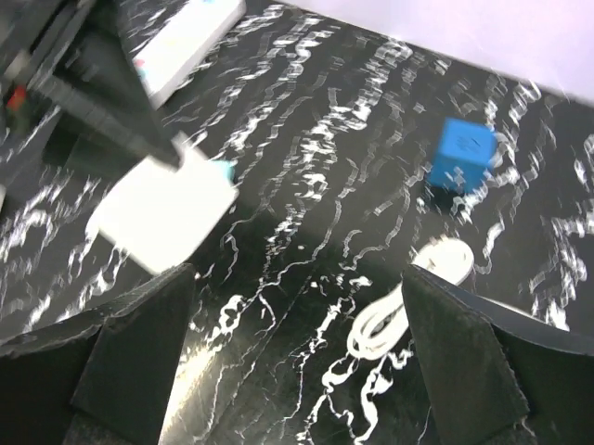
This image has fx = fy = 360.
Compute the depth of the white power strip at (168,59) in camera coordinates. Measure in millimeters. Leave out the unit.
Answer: 560
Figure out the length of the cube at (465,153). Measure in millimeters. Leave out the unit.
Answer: 85
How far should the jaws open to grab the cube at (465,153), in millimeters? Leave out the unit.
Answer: 60
